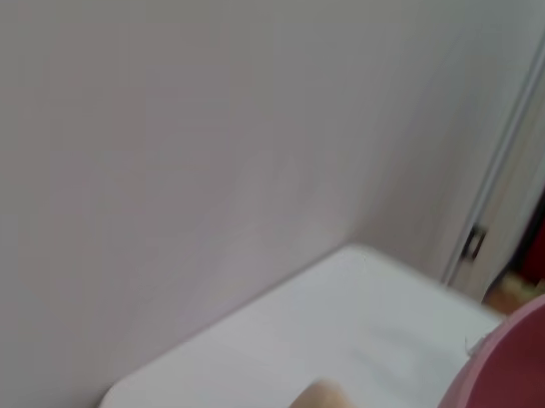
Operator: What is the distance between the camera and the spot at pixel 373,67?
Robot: 571 millimetres
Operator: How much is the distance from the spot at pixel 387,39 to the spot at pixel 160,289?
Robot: 316 millimetres
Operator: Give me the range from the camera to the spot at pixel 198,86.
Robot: 371 millimetres
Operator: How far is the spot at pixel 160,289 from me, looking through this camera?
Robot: 433 millimetres
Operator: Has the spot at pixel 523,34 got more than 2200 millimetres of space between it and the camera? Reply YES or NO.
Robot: NO
